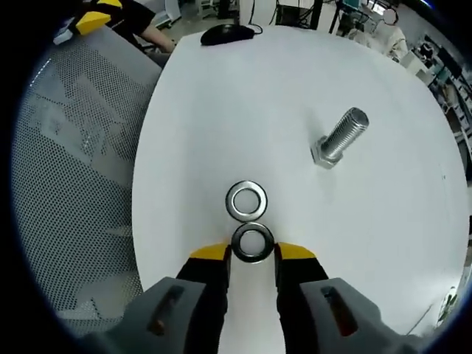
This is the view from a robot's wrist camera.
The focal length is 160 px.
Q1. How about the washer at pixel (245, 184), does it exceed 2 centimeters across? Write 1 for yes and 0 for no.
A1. 1

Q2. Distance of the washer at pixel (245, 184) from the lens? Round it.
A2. I'd estimate 14 centimeters.

